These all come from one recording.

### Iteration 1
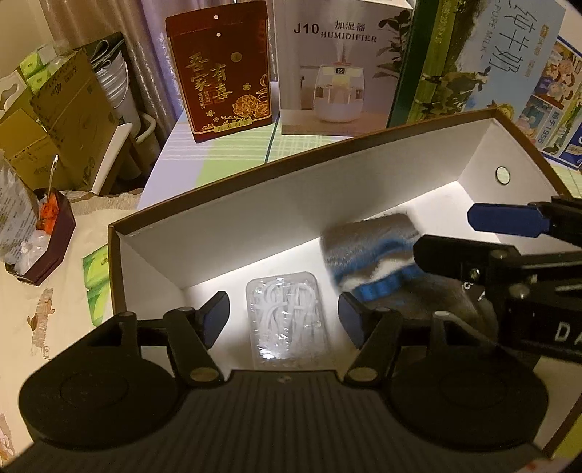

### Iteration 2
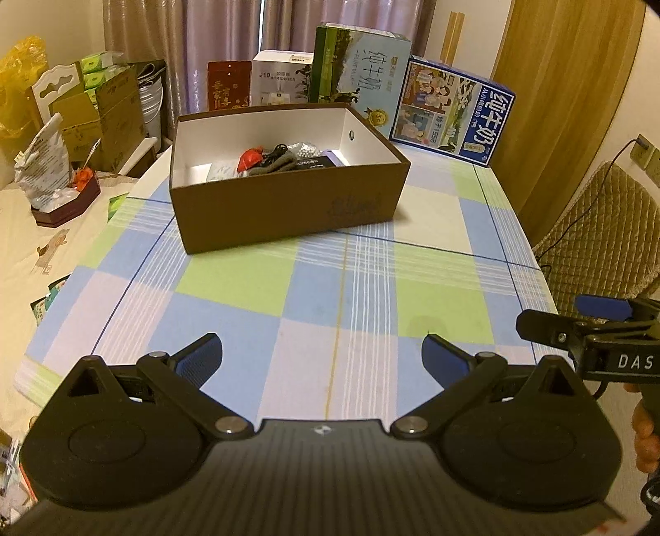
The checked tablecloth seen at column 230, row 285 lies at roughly 15.4 inches from the camera.
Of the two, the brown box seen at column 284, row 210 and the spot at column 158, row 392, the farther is the brown box seen at column 284, row 210.

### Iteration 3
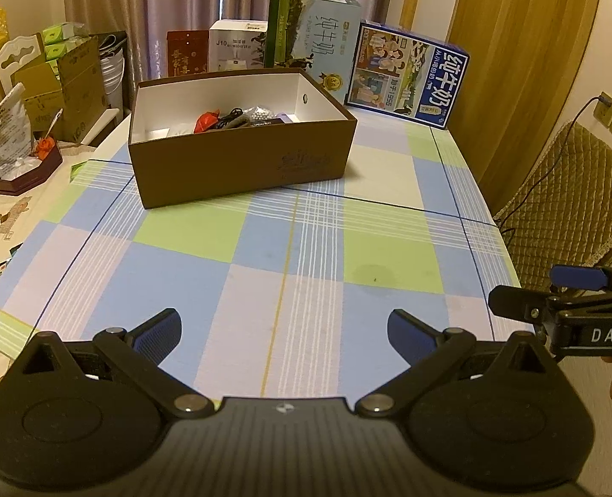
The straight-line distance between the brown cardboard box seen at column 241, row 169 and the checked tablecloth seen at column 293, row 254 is 5.8 inches.
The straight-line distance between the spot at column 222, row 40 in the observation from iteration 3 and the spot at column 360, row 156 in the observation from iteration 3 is 16.3 inches.
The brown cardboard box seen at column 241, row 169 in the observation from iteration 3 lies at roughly 17.7 inches from the camera.
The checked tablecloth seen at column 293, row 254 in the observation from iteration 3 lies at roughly 16.7 inches from the camera.
